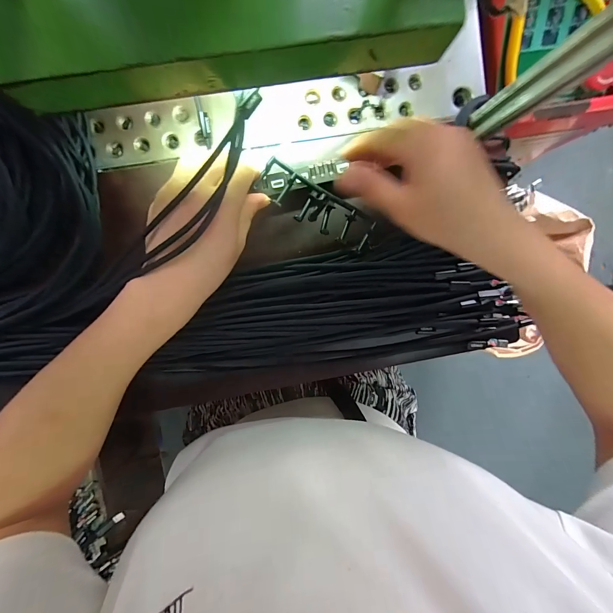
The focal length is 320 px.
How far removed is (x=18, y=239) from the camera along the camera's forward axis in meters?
0.254

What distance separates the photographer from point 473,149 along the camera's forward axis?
207mm

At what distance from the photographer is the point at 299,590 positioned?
6.55 inches

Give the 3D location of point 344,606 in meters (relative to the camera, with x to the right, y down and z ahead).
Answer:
(0.020, 0.153, 0.162)

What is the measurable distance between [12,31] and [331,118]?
22.4cm

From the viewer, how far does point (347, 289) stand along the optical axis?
0.978ft

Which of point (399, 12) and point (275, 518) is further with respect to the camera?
point (275, 518)

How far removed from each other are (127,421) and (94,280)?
0.537 metres

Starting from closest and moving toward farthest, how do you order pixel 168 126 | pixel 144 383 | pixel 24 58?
pixel 24 58 → pixel 168 126 → pixel 144 383

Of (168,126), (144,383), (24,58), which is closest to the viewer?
(24,58)

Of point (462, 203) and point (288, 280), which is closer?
point (462, 203)

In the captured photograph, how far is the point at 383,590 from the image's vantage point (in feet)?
0.555

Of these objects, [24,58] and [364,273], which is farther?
[364,273]

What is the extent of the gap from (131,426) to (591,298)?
2.623ft

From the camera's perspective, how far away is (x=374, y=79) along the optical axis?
0.914 feet

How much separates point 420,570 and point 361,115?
34.9 cm

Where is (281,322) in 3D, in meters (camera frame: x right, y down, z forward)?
(-0.024, 0.015, 0.311)

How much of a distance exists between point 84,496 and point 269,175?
389mm

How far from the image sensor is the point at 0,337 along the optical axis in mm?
272

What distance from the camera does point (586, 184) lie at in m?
1.321

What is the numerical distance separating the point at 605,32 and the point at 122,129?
344 mm

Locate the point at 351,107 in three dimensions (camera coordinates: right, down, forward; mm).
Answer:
(42, -185, 296)

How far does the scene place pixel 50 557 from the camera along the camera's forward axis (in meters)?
0.208
